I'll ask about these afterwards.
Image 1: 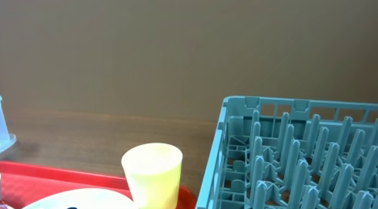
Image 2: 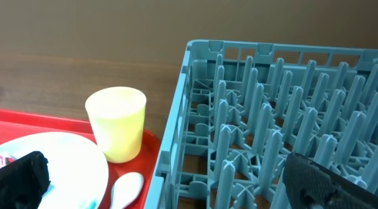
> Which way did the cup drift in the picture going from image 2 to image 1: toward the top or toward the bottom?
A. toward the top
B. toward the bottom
B.
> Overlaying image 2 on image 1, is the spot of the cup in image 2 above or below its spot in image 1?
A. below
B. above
B.
